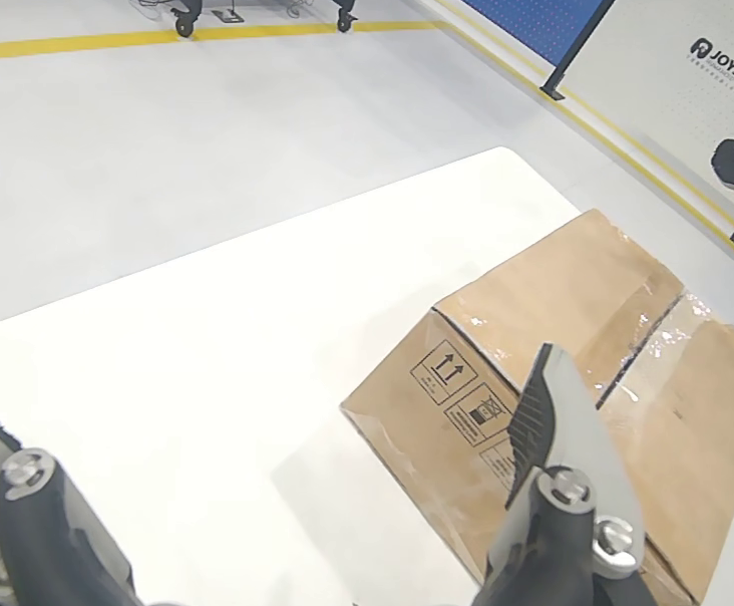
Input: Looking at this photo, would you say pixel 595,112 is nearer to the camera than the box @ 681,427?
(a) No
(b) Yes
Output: a
